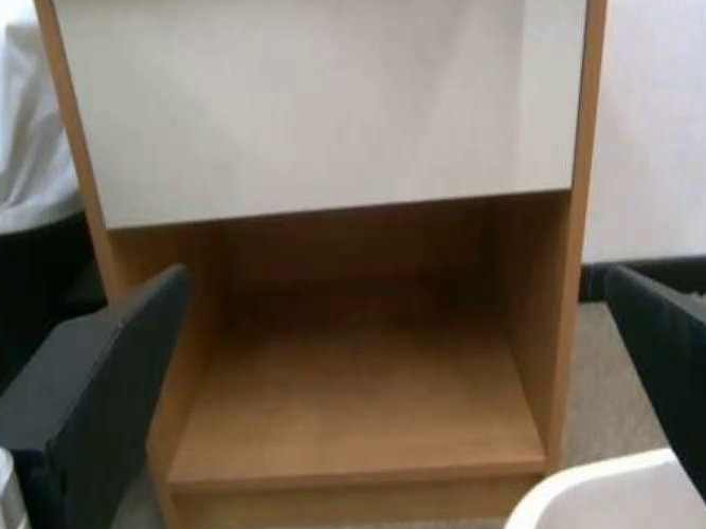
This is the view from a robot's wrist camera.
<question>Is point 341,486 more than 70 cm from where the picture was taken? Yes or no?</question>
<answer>No</answer>
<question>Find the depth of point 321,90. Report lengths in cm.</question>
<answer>36.2 cm</answer>
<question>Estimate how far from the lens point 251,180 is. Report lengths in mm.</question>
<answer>388 mm</answer>
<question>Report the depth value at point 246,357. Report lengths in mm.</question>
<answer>638 mm</answer>
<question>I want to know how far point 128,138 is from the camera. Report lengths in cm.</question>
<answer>37.9 cm</answer>
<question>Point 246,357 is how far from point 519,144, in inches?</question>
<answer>15.6 in</answer>
